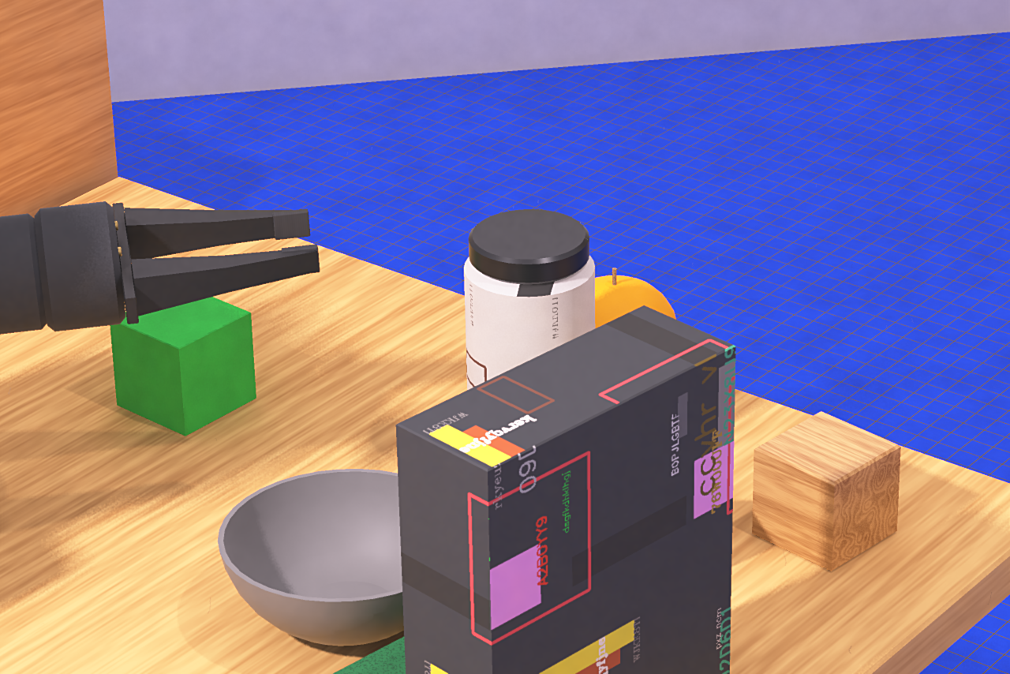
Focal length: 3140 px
what is distance of the spot at pixel (506,451) to the camera
Answer in a sentence.
Measured from the camera, the spot at pixel (506,451) is 1.39 metres away.
The spot at pixel (820,286) vs the block seen at (825,490): is the first one nearer the camera? Answer yes or no.
No.
How far off is the cube seen at (185,364) from whoever took this picture? Answer in a sentence.
The depth at the cube seen at (185,364) is 1.79 metres.
Relative to the camera, is the spot at pixel (398,548) farther off than the spot at pixel (566,14)? Answer yes or no.
No.
Determine whether the bowl seen at (320,555) is positioned at a distance of less than 1.2 metres from the camera. Answer yes or no.
No.
